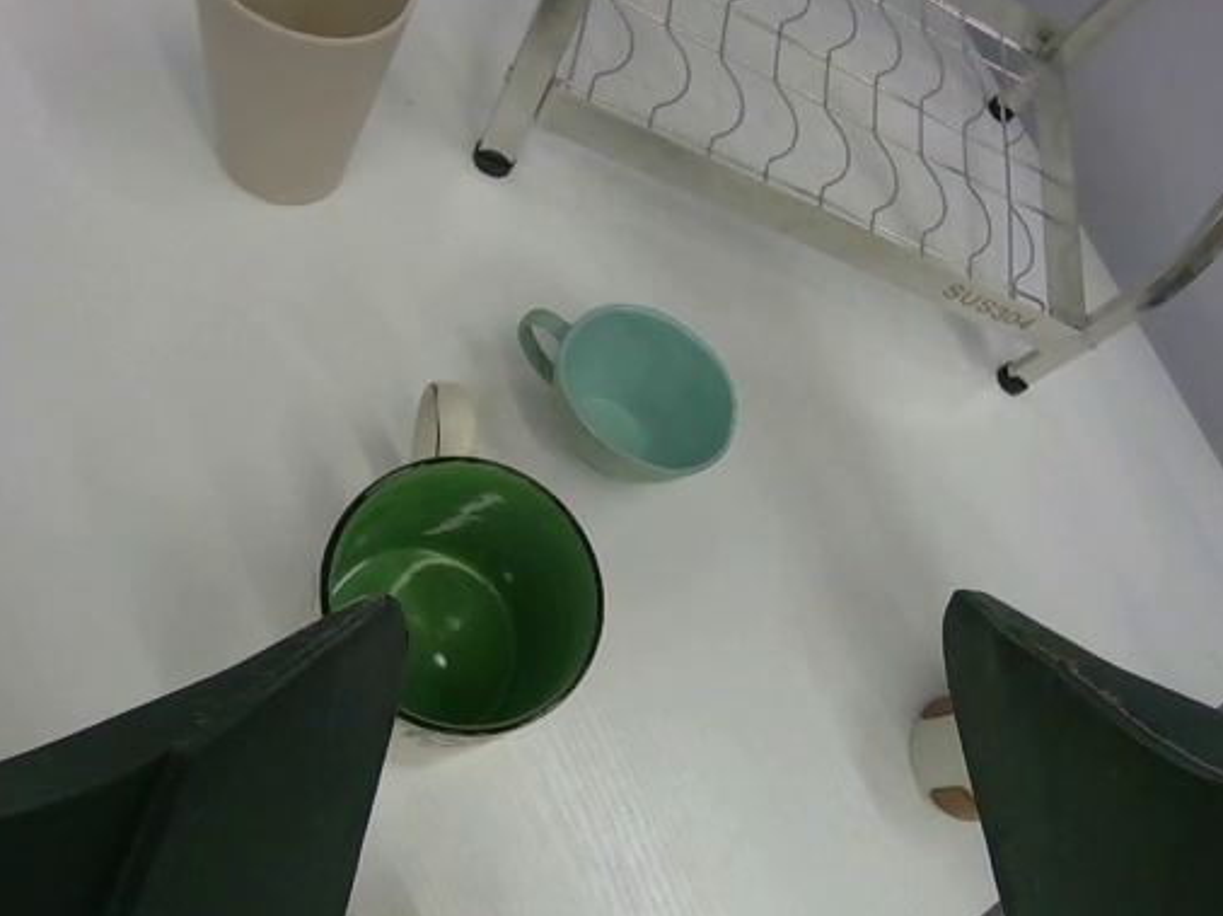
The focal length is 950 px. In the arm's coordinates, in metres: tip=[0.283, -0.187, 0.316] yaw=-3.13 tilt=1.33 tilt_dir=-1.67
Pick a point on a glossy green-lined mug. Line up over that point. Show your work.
Glossy green-lined mug: pixel (489, 566)
Going straight down, the gripper lands at: (383, 814)
Offset right in the picture ~ 0.029 m
Offset up in the picture ~ 0.106 m
Picture right, in the arm's axes = (cos(yaw), sin(yaw)) = (cos(-3.13), sin(-3.13)) = (-1.000, -0.012)
Picture up, in the arm's axes = (-sin(yaw), cos(yaw)) = (0.012, -1.000)
Move = offset right * picture right + offset up * picture up = 0.029 * (-1.000, -0.012) + 0.106 * (0.012, -1.000) = (-0.028, -0.106) m
Target = tip + move = (0.283, -0.187) + (-0.028, -0.106) = (0.255, -0.293) m
Distance to move = sqrt((-0.028)**2 + (-0.106)**2) = 0.110 m
Already lined up (within 0.02 m)? 0.110 >= 0.02, so no
